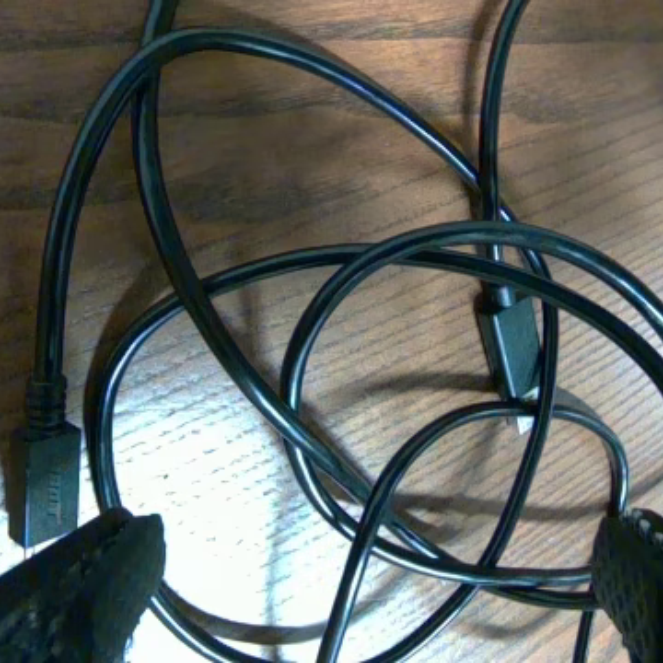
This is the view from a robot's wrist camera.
Q1. teleop check: sideways distance from claw to the flat plug seen at (45, 483)? Answer in cm. No need to be exact. Say it as you would aloud.
A1. left six centimetres

Q2. Work out how far the flat plug seen at (45, 483) is from the camera's viewpoint. Answer in cm. No need to be exact. Say it as you would aloud.
A2. eleven centimetres

